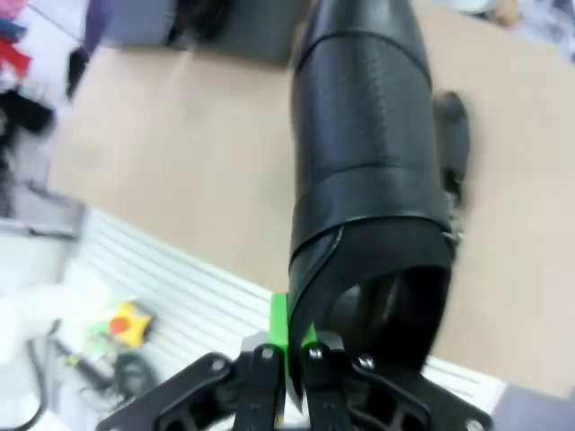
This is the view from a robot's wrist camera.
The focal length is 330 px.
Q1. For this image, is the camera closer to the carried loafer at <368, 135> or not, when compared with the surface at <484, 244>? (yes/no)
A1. Yes.

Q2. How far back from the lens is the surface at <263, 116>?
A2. About 52.8 centimetres.

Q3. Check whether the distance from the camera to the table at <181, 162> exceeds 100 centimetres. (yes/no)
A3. No.

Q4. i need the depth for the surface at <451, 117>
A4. About 41.7 centimetres.

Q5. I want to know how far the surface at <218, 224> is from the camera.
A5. About 52.7 centimetres.

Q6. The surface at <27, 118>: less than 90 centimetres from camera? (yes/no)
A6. No.

